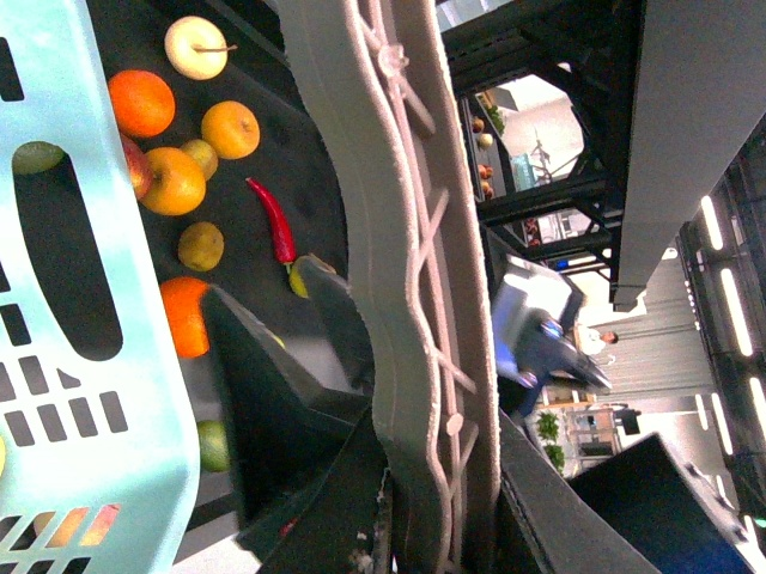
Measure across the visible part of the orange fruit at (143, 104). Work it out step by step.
Physical size ≈ 7.3 cm
Opposite edges: (135, 70), (151, 135)
Size in the image = √((151 - 135)² + (135 - 70)²) = 67 px
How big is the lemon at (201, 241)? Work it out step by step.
Physical size ≈ 6.1 cm
Opposite edges: (201, 223), (201, 270)
Size in the image = 270 - 223 = 47 px
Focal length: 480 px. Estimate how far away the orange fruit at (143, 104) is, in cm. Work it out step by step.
Depth = focal length × physical size / size in the image = 480 × 7.3 / 67 = 52.3 cm
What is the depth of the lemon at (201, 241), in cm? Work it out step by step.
Depth = focal length × physical size / size in the image = 480 × 6.1 / 47 = 62.3 cm
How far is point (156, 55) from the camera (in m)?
0.647
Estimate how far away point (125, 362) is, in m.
0.229
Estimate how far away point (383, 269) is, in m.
0.062
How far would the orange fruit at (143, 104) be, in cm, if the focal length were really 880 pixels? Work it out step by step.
Depth = focal length × physical size / size in the image = 880 × 7.3 / 67 = 95.9 cm
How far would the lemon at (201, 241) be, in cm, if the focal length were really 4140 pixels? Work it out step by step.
Depth = focal length × physical size / size in the image = 4140 × 6.1 / 47 = 537.3 cm
